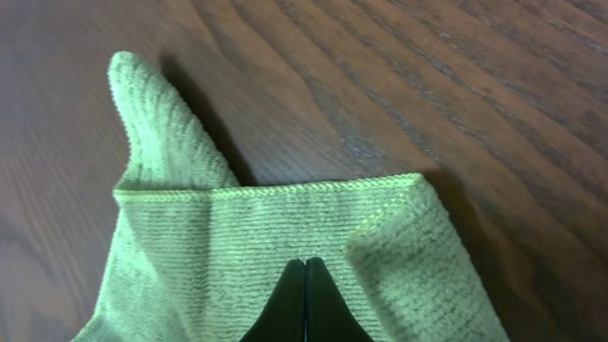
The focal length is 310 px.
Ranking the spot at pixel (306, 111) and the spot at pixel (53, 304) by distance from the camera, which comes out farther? It's the spot at pixel (53, 304).
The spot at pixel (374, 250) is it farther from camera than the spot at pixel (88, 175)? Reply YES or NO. NO
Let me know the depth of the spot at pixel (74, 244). Close to 0.198 meters.
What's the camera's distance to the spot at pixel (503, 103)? Depth: 0.109 meters.
